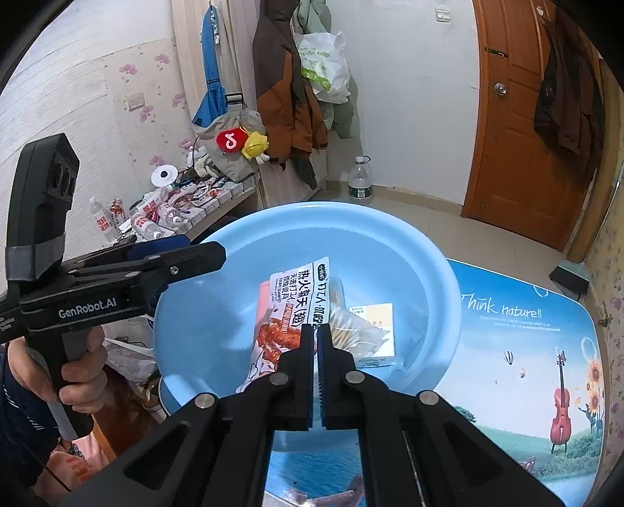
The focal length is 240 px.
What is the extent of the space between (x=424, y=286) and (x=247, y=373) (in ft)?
0.625

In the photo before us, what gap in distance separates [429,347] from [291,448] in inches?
4.28

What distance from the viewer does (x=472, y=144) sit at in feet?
3.384

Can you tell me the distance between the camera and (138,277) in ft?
0.283

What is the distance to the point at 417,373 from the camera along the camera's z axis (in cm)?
12.3

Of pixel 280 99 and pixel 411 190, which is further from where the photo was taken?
pixel 411 190

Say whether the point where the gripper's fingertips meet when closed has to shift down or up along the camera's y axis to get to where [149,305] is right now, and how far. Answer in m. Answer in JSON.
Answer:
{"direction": "up", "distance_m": 0.019}

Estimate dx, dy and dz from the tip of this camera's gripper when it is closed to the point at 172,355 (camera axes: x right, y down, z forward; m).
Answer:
(-0.106, 0.029, 0.018)

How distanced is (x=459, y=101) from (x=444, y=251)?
88.4 cm

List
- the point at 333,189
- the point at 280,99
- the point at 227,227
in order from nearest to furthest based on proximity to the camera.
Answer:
the point at 227,227 → the point at 280,99 → the point at 333,189

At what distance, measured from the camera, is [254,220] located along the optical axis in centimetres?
27.1

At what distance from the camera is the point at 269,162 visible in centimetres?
104.8

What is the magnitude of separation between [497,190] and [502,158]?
0.698 feet

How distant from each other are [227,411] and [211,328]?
0.179 metres

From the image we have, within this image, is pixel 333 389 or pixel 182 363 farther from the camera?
pixel 182 363

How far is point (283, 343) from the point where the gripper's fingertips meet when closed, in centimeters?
7.2

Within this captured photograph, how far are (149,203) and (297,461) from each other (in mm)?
995

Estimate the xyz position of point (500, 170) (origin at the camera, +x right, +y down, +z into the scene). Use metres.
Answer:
(1.130, -0.582, 1.011)

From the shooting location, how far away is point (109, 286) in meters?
0.076

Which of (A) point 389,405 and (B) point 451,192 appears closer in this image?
(A) point 389,405

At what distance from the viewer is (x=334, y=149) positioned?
4.985ft

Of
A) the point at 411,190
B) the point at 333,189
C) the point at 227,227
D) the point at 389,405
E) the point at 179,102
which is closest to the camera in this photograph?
the point at 389,405

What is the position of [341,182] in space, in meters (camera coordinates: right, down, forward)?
(0.208, -0.627, 1.672)

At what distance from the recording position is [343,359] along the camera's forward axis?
0.304 feet

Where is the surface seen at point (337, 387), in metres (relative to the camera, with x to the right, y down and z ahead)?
(0.009, 0.043, 0.078)

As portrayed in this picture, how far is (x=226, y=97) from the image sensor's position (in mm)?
712

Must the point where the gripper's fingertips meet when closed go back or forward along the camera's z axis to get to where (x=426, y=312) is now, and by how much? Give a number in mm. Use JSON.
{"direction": "forward", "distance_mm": 51}
